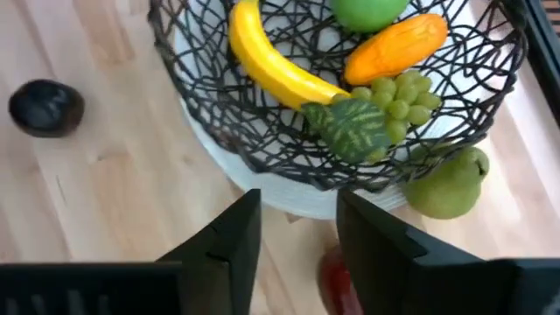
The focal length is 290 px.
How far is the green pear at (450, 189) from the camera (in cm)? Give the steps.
True size ≈ 7.7 cm
Opposite edges: (417, 209), (489, 166)
Apparent size = √((489 − 417)² + (209 − 166)²) = 84 px
Distance from the camera = focal length × true size ÷ apparent size = 290 × 7.7 ÷ 84 = 26.6 cm
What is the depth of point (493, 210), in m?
0.34
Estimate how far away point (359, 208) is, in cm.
8.6
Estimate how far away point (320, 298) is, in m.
0.31
